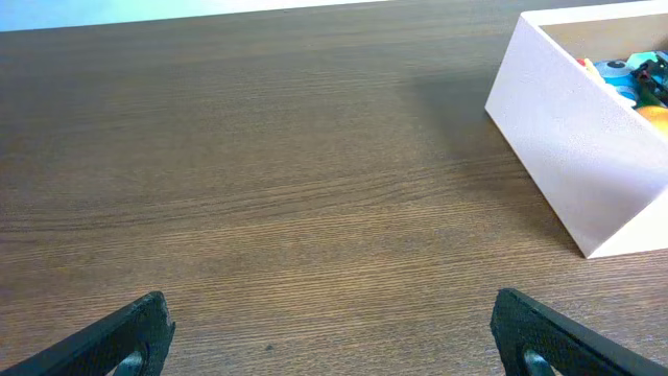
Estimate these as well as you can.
how far away is the spot at (241,76) from the camera in this shot
Answer: The depth is 43.0 centimeters.
The spot at (282,99): more than 20 centimeters from the lens or not? Answer yes or no.
Answer: yes
Which would the camera see as farther away: the spot at (567,131) or the spot at (187,63)?
Answer: The spot at (187,63) is farther.
Please identify which of the spot at (375,288) and the spot at (197,50) is nearest the camera.
Answer: The spot at (375,288), I think.
